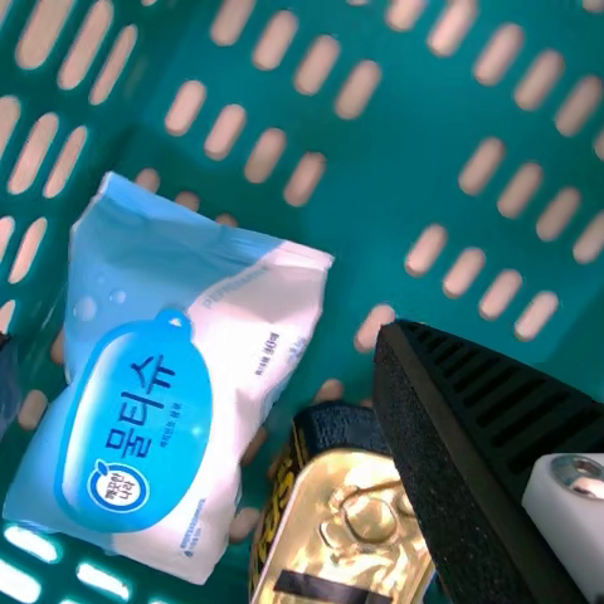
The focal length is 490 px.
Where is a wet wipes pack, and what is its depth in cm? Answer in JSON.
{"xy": [191, 317], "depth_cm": 15.1}
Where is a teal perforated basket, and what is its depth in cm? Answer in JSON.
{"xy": [457, 131], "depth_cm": 18.5}
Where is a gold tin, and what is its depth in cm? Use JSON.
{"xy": [339, 540], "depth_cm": 16.9}
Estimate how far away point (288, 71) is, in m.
0.183
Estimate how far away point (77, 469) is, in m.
0.160
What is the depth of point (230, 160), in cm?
19.2
